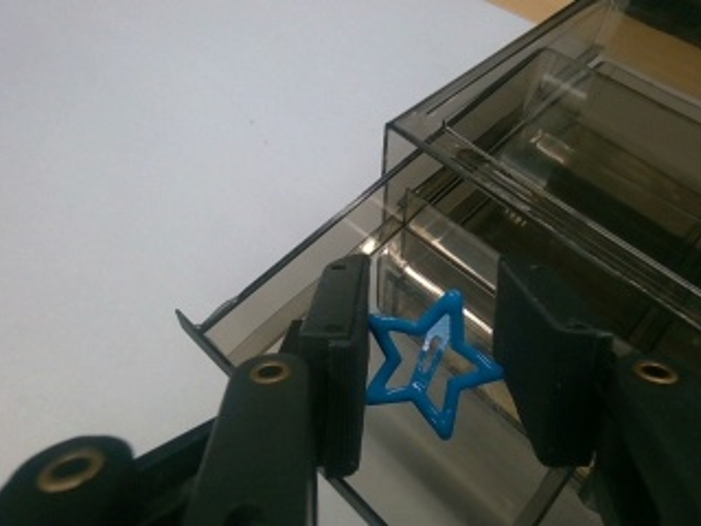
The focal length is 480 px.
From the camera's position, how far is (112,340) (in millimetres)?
204

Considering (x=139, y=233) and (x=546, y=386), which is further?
(x=139, y=233)

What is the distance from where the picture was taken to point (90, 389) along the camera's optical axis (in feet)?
0.634

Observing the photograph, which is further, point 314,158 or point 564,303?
point 314,158

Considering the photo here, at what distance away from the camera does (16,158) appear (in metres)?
0.264

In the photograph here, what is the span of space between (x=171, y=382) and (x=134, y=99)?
18.3 cm

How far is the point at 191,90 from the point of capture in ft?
0.964

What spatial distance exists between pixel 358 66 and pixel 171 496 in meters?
0.289

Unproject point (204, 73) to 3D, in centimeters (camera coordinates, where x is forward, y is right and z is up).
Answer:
(30.3, -9.0, 11.8)

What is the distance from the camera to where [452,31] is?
325 millimetres

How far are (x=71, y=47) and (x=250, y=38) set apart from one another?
11.5 centimetres

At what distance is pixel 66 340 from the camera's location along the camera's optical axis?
8.07 inches

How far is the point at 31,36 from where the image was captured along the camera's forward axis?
326 mm

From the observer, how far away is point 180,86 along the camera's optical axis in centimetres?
29.7

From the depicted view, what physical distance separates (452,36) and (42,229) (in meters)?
0.273

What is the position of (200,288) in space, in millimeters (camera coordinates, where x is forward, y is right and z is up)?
(217, -67, -11)
